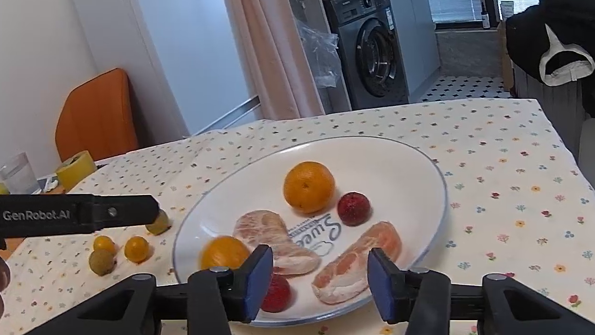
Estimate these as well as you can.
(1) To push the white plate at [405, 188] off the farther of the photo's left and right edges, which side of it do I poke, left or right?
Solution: Right
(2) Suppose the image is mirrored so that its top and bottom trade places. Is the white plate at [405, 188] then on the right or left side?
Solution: Right
